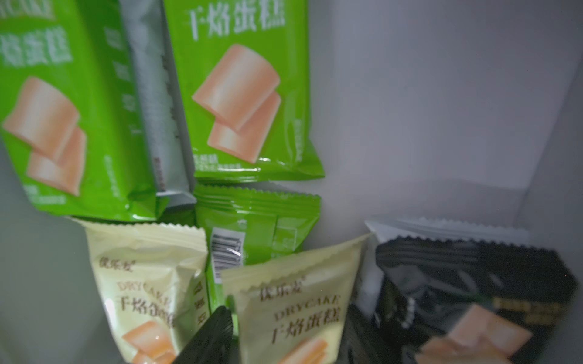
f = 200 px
The image puts the cream packet seen at 292,308 at a depth of seventy-three millimetres.
The surface at 301,210 is at a depth of eighty-one millimetres.
Relative to the camera, the surface at 519,152 sits at a depth of seventy-one millimetres.
The camera is separated from the surface at 366,104 by seventy-four millimetres.
The depth of the surface at 236,65 is fifty-nine millimetres.
The segment joining the cream packet seen at 292,308 and the surface at 411,15 has a length of ninety-eight millimetres.
The vector from the surface at 236,65 to the surface at 301,210 has a length of fifty-one millimetres.
